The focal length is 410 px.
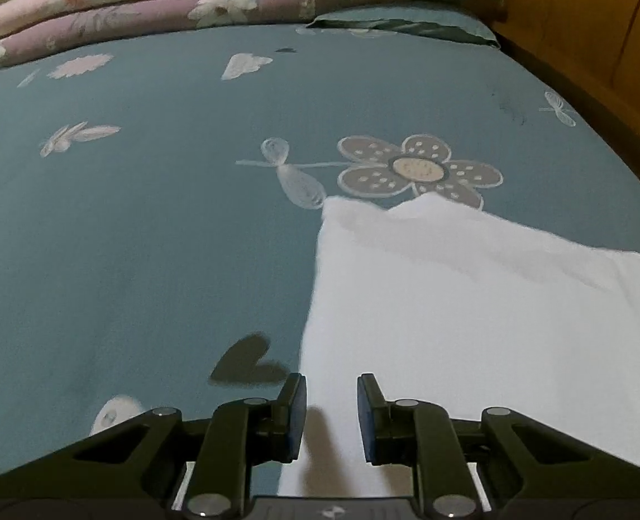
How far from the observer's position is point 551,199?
350 millimetres

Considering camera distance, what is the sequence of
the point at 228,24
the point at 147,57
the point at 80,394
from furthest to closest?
1. the point at 228,24
2. the point at 147,57
3. the point at 80,394

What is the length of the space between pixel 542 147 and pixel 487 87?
0.193m

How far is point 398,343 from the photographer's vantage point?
0.201 m

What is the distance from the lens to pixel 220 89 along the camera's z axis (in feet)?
1.693

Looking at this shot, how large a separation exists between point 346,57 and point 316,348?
58.1 centimetres

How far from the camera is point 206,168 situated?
367 millimetres

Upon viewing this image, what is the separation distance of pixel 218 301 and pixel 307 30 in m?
0.742

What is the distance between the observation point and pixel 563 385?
174 millimetres

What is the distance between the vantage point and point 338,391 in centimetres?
17.7

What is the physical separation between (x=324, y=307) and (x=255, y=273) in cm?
6.9

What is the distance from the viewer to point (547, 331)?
199 millimetres

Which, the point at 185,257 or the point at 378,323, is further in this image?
the point at 185,257

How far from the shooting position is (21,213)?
0.325 m

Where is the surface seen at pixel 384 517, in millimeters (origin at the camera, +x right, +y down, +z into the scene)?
(9, 36, 50)

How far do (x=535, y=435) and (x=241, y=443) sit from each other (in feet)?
0.208

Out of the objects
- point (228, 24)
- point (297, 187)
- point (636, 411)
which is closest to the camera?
point (636, 411)

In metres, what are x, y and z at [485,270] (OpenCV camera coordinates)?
(0.099, 0.005, 0.237)

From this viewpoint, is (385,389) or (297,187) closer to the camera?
(385,389)

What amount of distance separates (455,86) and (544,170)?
0.237 m

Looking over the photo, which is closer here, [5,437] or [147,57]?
[5,437]

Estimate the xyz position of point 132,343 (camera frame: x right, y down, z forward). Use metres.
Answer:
(-0.113, 0.048, 0.229)

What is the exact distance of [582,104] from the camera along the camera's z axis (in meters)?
0.521
